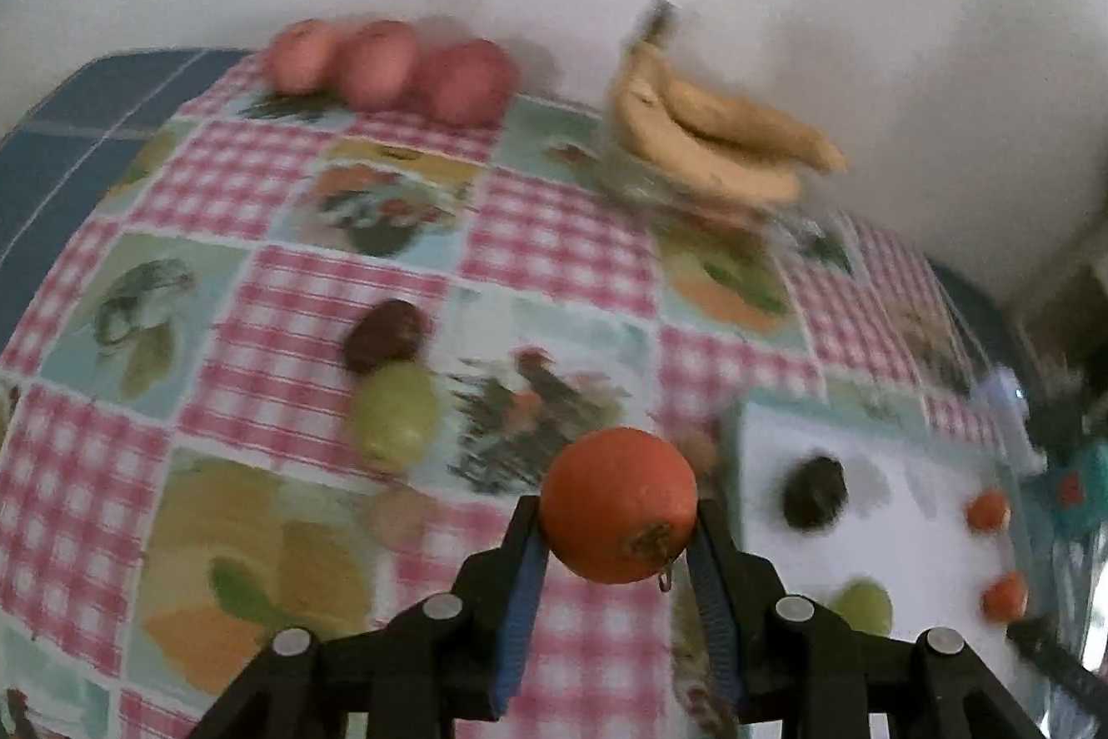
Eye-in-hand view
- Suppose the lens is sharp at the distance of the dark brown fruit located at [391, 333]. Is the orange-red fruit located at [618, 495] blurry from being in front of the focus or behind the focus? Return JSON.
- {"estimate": "in front of the focus"}
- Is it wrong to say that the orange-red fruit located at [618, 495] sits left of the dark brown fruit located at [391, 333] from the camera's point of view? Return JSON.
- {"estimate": "yes"}
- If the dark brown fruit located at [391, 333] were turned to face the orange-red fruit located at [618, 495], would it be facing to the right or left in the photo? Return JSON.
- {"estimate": "right"}
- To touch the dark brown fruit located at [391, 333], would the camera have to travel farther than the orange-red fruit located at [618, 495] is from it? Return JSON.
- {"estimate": "yes"}
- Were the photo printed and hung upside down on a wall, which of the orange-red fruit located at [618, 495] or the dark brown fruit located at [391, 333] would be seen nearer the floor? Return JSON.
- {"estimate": "the dark brown fruit"}
